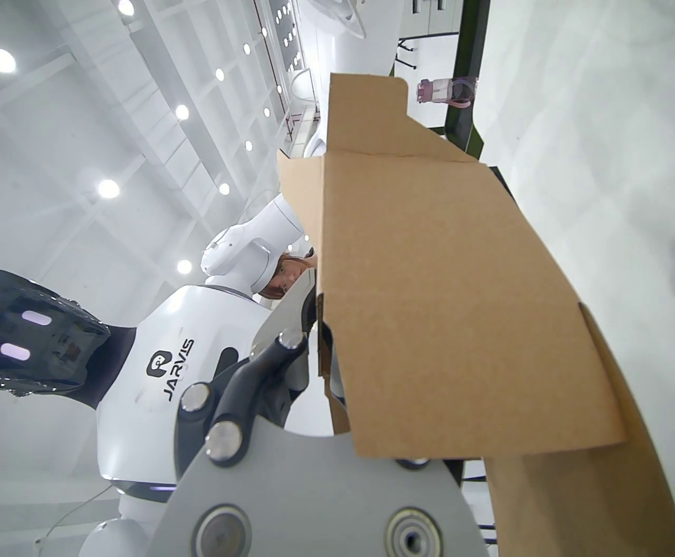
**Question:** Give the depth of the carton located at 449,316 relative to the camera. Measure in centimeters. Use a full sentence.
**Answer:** The z-distance from the camera to the carton located at 449,316 is 6.1 cm.

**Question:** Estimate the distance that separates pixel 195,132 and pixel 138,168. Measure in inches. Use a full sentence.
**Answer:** Pixel 195,132 and pixel 138,168 sit about 51.2 in from each other.

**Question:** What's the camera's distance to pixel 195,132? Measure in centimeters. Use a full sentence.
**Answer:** Looking through the camera, pixel 195,132 is about 462.1 cm away.

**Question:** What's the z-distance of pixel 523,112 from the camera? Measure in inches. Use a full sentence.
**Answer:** Measured from the camera, pixel 523,112 is 11.7 in away.

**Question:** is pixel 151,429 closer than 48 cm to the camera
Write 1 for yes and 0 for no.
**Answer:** 1

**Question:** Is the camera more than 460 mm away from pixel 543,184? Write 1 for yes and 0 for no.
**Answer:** 0

